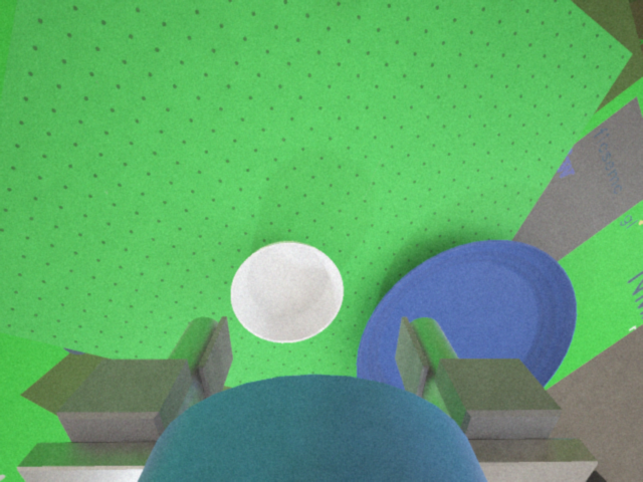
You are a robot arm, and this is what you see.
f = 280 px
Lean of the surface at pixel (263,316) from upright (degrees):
20°
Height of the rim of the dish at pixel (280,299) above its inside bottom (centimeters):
1.8cm
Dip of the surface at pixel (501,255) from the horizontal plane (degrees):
25°
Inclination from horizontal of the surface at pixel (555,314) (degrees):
26°
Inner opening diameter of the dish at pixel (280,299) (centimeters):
5.9cm
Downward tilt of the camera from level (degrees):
70°
